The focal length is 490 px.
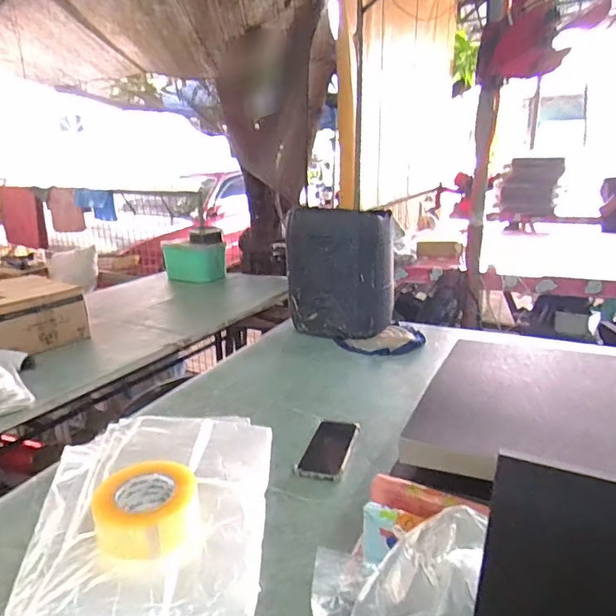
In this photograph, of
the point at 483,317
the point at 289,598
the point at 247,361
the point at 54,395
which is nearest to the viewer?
the point at 289,598

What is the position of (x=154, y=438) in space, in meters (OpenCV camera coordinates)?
(-0.266, 0.226, 0.852)

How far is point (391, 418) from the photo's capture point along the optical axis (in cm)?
100.6

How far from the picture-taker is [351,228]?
1.305 m

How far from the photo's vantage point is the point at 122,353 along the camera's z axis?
5.689ft

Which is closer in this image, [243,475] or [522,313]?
[243,475]

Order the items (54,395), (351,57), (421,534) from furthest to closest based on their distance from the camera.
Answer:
(351,57), (54,395), (421,534)

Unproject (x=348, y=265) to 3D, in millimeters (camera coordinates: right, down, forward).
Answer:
(111, -115, 1327)

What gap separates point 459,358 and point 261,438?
15.22 inches

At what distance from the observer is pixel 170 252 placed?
2.725m

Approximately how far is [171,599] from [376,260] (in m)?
0.975

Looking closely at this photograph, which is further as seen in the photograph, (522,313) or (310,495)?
(522,313)

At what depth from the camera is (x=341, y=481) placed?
803mm

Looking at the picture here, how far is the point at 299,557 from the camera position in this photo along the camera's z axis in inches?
25.77

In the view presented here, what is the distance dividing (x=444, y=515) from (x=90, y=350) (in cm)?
156.9

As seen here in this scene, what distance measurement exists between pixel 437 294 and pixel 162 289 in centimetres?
153.3

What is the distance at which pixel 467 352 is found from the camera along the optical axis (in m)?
0.891

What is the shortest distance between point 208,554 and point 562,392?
0.509m

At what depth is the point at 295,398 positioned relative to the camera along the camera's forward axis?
111.1cm

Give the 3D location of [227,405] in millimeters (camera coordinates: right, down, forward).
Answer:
(-178, 214, 1083)

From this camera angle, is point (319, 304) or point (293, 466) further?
point (319, 304)

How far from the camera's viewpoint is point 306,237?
4.469ft

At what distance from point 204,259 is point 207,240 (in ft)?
0.704
